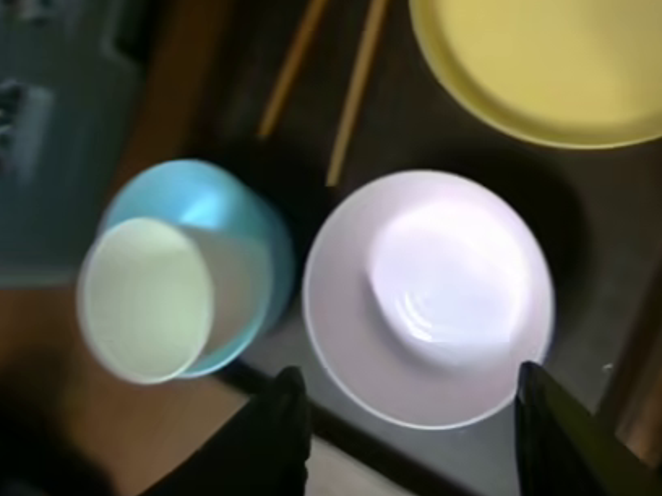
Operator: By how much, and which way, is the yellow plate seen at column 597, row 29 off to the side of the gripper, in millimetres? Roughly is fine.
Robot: I need to move sideways to line up with the yellow plate, and the move is 100 millimetres right.
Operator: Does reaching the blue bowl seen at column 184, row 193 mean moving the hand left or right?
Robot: In the photo, the blue bowl is found to the left of the gripper.
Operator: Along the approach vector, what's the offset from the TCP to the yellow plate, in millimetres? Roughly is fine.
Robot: The yellow plate lies ahead of the gripper tips, along the gripper axis, by 213 millimetres.
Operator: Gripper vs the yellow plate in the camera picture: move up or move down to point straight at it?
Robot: For the fingers to point right at the yellow plate, the wrist-cam view says move up.
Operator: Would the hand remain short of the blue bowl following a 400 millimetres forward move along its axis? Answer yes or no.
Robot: No
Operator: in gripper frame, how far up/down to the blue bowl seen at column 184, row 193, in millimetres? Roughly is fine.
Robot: The TCP, moving up or down in gripper coordinates to center on the blue bowl seen at column 184, row 193, needs to go 47 millimetres down.
